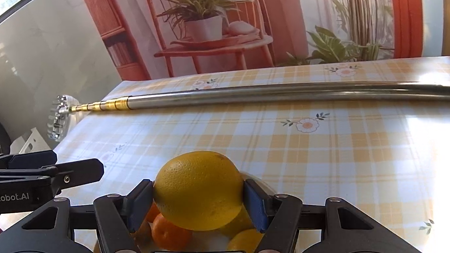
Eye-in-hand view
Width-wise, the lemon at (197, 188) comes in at 1.8 inches.
